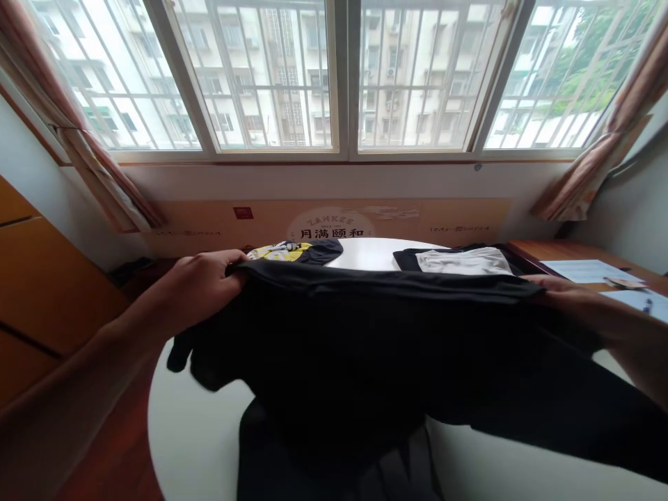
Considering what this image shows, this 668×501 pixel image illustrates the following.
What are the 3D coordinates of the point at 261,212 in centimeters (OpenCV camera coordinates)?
(-44.9, -31.8, 142.6)

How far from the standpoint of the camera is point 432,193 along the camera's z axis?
4.425ft

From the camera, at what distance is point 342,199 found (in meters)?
1.383

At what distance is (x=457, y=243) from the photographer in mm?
1562

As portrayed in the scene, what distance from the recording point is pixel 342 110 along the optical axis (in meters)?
1.106

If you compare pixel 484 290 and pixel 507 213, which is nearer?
pixel 484 290

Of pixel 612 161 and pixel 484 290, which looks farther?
pixel 612 161

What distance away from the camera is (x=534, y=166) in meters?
1.245

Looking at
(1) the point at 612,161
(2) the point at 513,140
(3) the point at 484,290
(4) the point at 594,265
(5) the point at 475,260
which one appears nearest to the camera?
(3) the point at 484,290

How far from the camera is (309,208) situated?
1404 millimetres

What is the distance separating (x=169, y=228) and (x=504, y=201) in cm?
217.4

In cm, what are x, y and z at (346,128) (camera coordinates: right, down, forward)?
(6.8, -84.3, 115.6)

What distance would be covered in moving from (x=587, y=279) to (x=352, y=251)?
1153 millimetres

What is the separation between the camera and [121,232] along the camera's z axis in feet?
4.558

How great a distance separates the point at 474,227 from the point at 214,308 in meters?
1.698

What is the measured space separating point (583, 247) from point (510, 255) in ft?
1.521

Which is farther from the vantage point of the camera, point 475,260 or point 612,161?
point 612,161

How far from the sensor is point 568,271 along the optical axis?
98.0 cm

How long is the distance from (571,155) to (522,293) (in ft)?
5.769

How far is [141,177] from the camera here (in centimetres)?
128.9

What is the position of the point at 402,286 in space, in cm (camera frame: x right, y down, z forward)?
(7.3, 5.1, 23.1)

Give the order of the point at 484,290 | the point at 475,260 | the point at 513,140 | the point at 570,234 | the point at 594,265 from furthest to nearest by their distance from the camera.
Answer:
the point at 513,140
the point at 570,234
the point at 594,265
the point at 475,260
the point at 484,290

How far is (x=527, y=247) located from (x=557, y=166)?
0.667 metres
